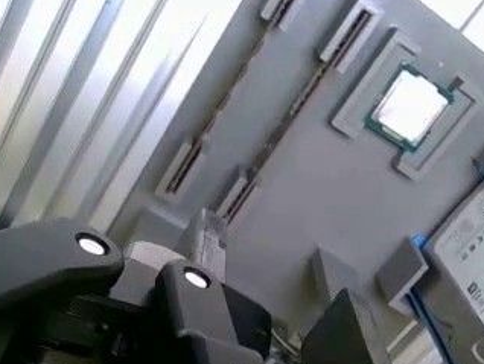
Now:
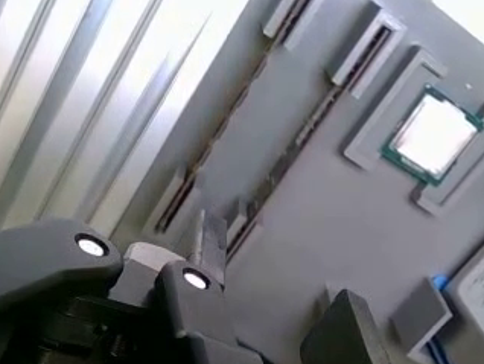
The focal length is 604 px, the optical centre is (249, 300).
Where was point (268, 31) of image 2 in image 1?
[265, 14]
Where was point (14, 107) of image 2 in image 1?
[43, 83]
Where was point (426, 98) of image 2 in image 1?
[403, 73]
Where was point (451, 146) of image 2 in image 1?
[425, 117]
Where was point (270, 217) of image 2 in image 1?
[267, 180]
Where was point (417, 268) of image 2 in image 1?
[399, 229]
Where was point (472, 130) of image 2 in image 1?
[444, 102]
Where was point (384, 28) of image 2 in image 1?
[364, 11]
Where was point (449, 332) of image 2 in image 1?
[426, 284]
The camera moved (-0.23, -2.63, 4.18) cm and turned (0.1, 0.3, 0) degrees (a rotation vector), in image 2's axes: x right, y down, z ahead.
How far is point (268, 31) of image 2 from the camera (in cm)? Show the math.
Match in image 1: (265, 14)
Lens distortion: small
Without the rotation = (265, 14) rotated by (-0.1, -0.3, 0) degrees = (262, 15)
Disparity in y = 15 − 31 = -16 px
Pixels from centre = 15 − 300 = -285 px
Depth = (focal length × move down − pixels from centre × move ahead) / disparity = (604 × (-2.63) − (-285) × 4.18) / (-16) = (-1588.52 − (-1191.3)) / (-16) = -397.22 / (-16) = 24.8 cm
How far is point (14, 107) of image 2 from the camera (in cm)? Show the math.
Match in image 1: (43, 83)
Lens distortion: small
Without the rotation = (43, 83) rotated by (-0.1, -0.3, 0) degrees = (40, 84)
Disparity in x = 40 − 14 = 26 px
Pixels from centre = 40 − 249 = -209 px
Depth = (focal length × move right − pixels from centre × move ahead) / disparity = (604 × (-0.23) − (-209) × 4.18) / 26 = (-138.92 − (-873.62)) / 26 = 734.7 / 26 = 28.3 cm
